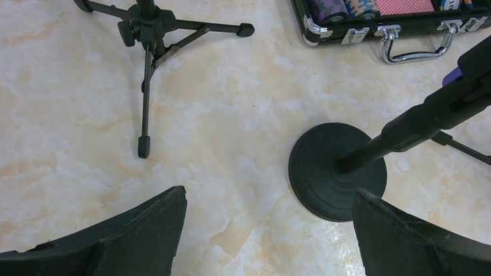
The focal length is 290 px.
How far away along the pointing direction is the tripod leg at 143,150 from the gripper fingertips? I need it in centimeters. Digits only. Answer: 10.4
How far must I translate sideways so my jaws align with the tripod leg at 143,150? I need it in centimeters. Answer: 12.0 to the left
